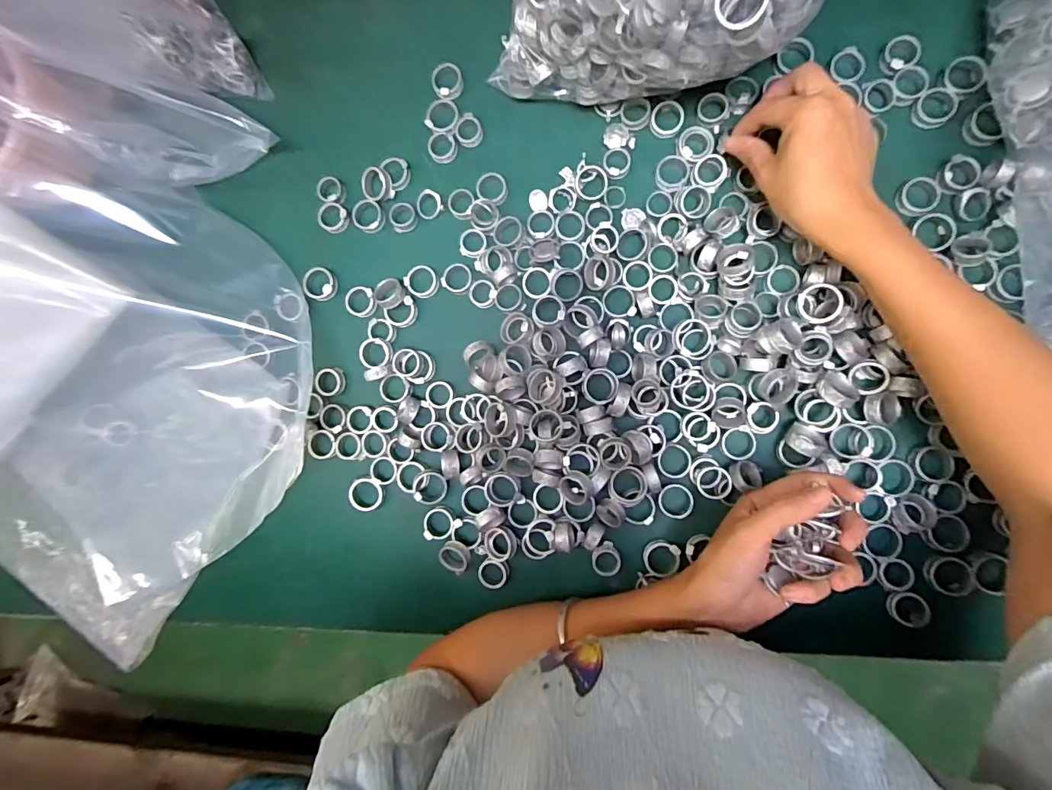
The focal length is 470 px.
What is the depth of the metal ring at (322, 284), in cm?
41.4
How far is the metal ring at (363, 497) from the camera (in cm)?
40.2
